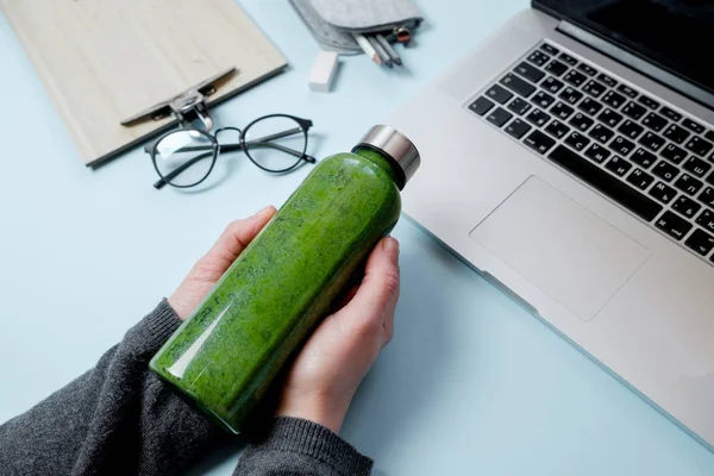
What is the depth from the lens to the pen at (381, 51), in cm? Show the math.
Edge pixels: (369, 35), (390, 66)
Actual span across the view ≈ 4.5 cm
Span in the image = √((390 - 369)² + (66 - 35)²) = 37 px
Focal length ≈ 570 px
Distance from the camera = focal length × actual span / span in the image = 570 × 4.5 / 37 = 69.3 cm
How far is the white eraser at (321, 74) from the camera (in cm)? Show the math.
Edge pixels: (329, 51), (318, 92)
Actual span across the view ≈ 5.0 cm
Span in the image = √((329 - 318)² + (92 - 51)²) = 42 px
Distance from the camera = focal length × actual span / span in the image = 570 × 5.0 / 42 = 67.9 cm
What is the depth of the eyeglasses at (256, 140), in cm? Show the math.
Edge pixels: (145, 151), (312, 125)
Actual span across the view ≈ 18.8 cm
Span in the image = √((312 - 145)² + (151 - 125)²) = 169 px
Distance from the camera = focal length × actual span / span in the image = 570 × 18.8 / 169 = 63.4 cm
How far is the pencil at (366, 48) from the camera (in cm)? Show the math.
Edge pixels: (358, 35), (380, 65)
Actual span across the view ≈ 4.6 cm
Span in the image = √((380 - 358)² + (65 - 35)²) = 37 px
Distance from the camera = focal length × actual span / span in the image = 570 × 4.6 / 37 = 70.9 cm
